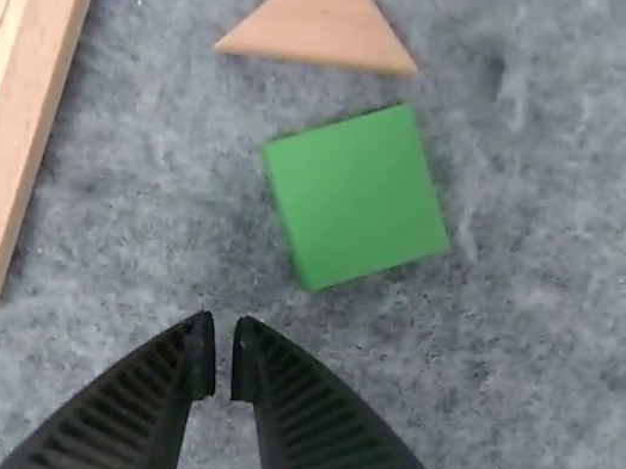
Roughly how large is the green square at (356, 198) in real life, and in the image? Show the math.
Real size ≈ 3.5 cm
Opposite edges: (335, 124), (377, 270)
Apparent size = √((377 − 335)² + (270 − 124)²) = 152 px
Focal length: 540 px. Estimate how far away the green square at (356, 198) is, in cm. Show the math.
Depth = focal length × real size ÷ apparent size = 540 × 3.5 ÷ 152 = 12.4 cm
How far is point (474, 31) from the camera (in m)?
0.13
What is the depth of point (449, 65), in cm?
13.3
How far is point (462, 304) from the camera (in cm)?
13.7
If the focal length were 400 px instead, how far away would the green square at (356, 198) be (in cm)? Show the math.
Depth = focal length × real size ÷ apparent size = 400 × 3.5 ÷ 152 = 9.2 cm
